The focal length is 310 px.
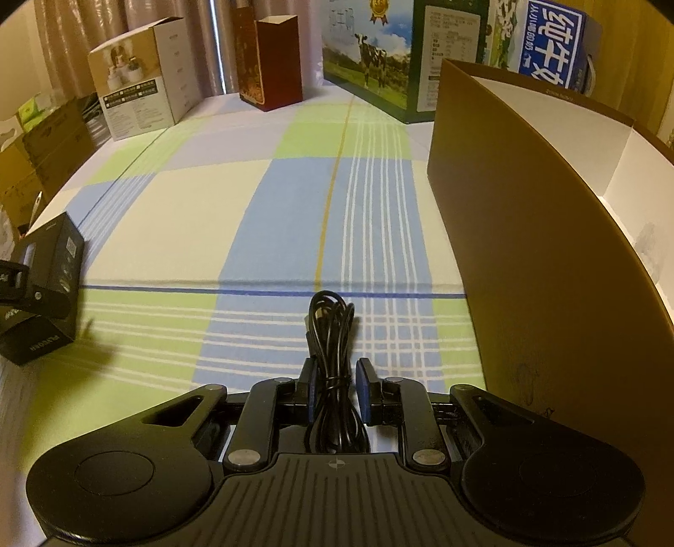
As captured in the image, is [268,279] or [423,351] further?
[268,279]

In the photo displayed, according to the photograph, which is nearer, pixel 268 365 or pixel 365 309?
pixel 268 365

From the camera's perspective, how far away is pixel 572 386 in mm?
80

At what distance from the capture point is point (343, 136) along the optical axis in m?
0.333

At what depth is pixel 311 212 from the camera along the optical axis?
0.814 ft

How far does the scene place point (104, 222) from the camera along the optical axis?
0.260 meters

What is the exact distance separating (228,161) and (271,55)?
0.588 ft

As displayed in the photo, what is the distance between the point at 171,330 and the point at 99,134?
52.29 inches

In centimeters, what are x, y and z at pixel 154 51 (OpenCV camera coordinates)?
(-25.8, -34.2, 29.4)

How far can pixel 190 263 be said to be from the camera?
0.218m

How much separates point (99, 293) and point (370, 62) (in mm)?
426

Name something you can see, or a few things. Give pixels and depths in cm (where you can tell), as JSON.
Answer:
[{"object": "coiled black cable", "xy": [331, 336]}, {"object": "cow", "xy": [372, 59], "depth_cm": 34.2}, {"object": "blue carton", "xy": [552, 42]}, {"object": "open brown storage box", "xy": [547, 235], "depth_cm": 9.8}, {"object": "dark red box", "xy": [269, 58], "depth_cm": 33.4}, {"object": "white product box", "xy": [140, 100], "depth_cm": 35.1}]

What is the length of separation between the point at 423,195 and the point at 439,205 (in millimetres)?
21

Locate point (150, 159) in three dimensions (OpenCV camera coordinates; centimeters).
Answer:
(-24.3, -17.3, 33.5)

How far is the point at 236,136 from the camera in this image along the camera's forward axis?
34.8 centimetres

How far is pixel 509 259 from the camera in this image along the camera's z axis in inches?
5.18

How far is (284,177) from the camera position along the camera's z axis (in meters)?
0.281

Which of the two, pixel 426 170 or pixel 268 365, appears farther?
pixel 426 170
